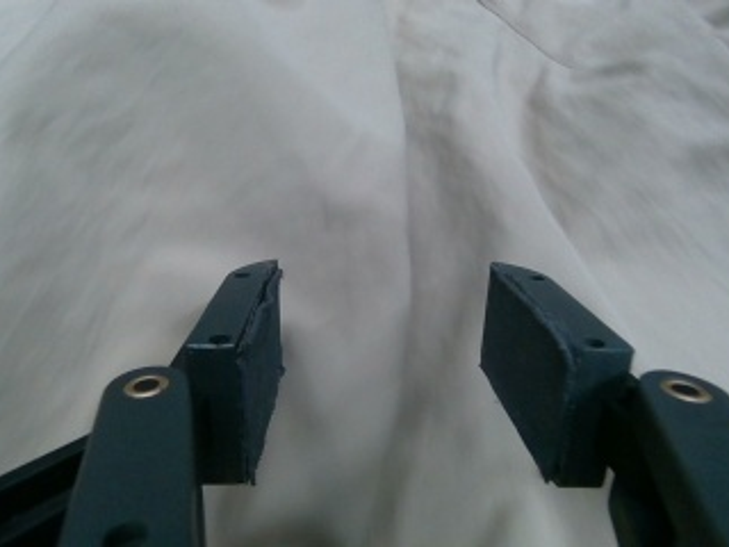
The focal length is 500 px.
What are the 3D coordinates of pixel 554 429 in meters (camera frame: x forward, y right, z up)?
(0.076, 0.029, -0.024)

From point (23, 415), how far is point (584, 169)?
0.201 m

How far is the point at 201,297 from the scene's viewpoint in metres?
0.140

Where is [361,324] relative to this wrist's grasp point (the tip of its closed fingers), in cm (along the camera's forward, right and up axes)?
(2.9, -0.4, -0.7)

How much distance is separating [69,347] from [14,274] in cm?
2.8

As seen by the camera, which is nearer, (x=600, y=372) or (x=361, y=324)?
(x=600, y=372)

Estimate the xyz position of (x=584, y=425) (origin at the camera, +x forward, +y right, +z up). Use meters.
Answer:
(0.075, 0.032, -0.022)

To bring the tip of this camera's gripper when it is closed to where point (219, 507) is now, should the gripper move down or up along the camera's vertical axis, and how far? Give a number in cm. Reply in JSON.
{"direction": "down", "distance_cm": 4.1}

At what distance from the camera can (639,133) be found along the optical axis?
0.210 meters

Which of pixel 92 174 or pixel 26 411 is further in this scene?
pixel 92 174

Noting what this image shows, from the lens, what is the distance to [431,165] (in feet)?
0.596

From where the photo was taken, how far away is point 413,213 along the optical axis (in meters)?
0.171

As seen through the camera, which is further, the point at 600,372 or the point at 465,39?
the point at 465,39

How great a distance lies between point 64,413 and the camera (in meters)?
0.111

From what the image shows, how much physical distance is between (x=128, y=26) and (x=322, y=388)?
0.527ft

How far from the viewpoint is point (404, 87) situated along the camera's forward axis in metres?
0.199

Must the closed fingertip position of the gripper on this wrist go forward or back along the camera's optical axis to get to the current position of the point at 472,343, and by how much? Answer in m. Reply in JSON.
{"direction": "forward", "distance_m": 0.029}

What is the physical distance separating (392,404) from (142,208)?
10.1cm

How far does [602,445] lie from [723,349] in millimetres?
125

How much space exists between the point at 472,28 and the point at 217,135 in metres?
0.126

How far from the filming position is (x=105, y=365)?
4.76 inches

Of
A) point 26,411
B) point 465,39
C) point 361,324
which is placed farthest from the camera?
point 465,39

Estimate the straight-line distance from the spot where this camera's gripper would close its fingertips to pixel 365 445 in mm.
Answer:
35

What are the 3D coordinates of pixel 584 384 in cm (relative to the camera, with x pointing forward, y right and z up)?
(7.3, 3.1, -1.6)

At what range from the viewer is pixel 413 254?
0.164 m

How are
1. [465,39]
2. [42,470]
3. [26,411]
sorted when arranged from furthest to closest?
[465,39] → [26,411] → [42,470]

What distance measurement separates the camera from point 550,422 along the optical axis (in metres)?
0.078
